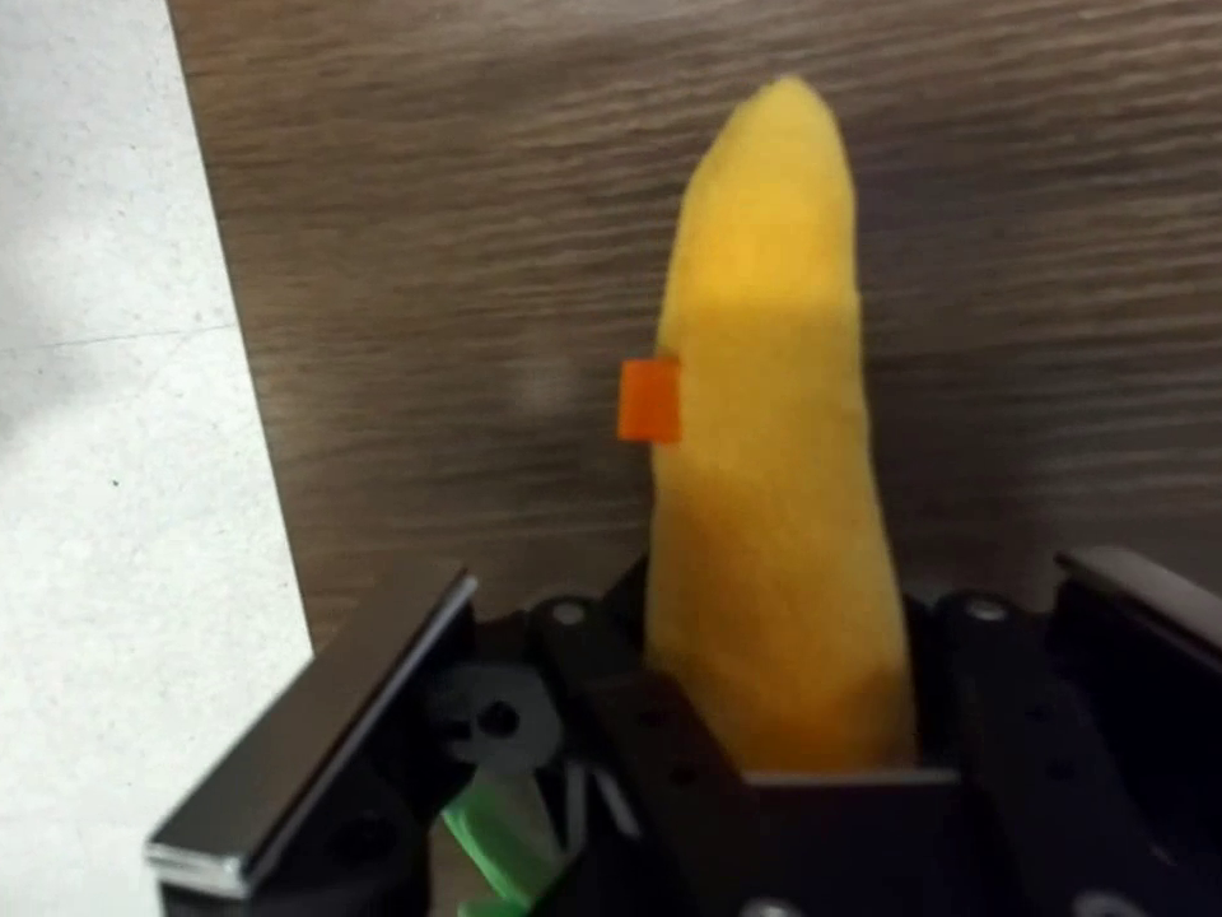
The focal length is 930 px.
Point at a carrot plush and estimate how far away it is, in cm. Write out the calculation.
Pixel: (774, 603)
Edges: (653, 444), (867, 418)
Span in the image = sqrt((867 - 653)^2 + (444 - 418)^2) = 216 px
True span: about 3.0 cm
Depth = focal length * true span / span in the image = 930 * 3.0 / 216 = 12.9 cm
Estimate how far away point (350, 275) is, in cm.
16.6
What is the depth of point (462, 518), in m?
0.18
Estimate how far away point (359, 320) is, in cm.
16.8
